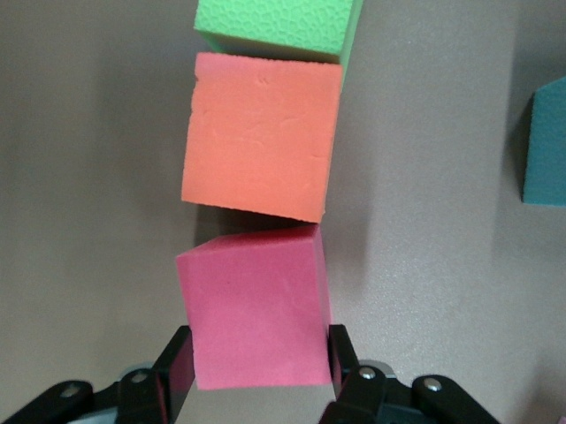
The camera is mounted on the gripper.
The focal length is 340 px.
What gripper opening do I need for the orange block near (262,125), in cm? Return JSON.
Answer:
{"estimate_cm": 5.8}
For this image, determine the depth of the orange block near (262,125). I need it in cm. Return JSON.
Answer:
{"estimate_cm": 13.5}
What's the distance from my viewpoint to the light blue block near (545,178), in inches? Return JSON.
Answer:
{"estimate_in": 6.3}
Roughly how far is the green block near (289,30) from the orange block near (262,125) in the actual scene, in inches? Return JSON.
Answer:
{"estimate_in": 1.5}
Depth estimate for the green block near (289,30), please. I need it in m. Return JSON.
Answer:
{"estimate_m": 0.131}
